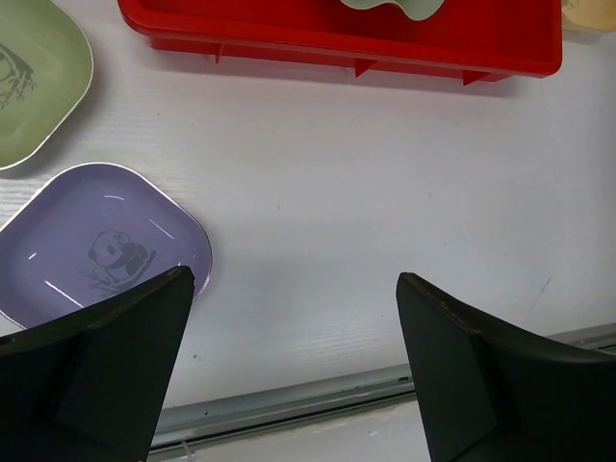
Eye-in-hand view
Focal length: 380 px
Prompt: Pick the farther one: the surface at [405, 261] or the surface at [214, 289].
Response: It's the surface at [405, 261].

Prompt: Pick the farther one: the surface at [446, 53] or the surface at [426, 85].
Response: It's the surface at [426, 85].

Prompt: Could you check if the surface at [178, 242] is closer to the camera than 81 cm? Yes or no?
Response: Yes.

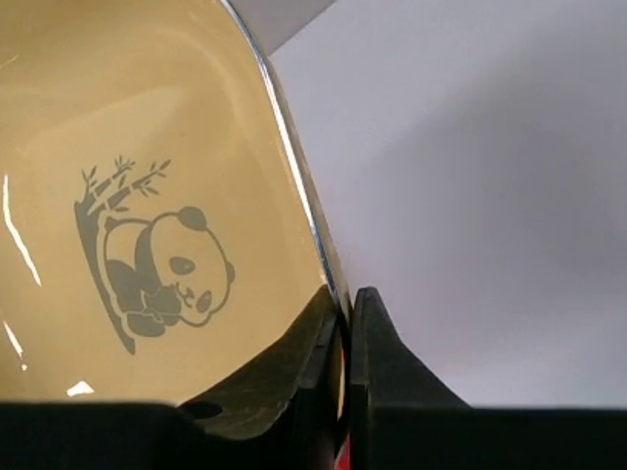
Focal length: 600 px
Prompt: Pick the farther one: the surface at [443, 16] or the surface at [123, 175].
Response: It's the surface at [443, 16].

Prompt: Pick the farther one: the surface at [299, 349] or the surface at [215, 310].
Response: It's the surface at [215, 310].

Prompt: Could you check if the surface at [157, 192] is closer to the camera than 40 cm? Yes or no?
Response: Yes.

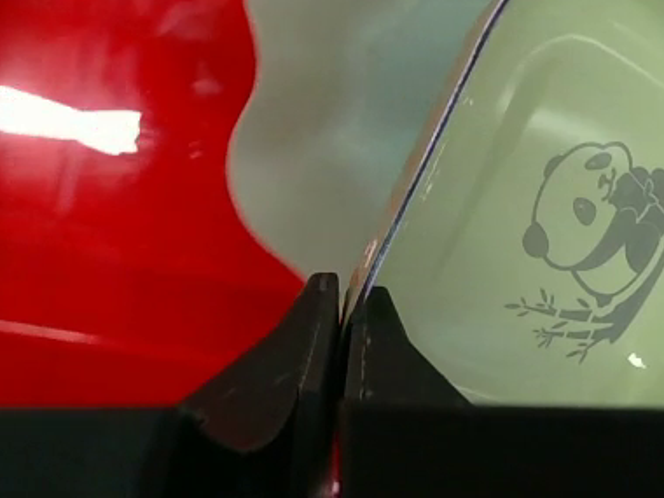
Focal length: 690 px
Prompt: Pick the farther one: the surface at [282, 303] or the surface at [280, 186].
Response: It's the surface at [282, 303].

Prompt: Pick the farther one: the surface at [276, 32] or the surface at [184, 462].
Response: It's the surface at [276, 32].

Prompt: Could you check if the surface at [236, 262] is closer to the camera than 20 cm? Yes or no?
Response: No.

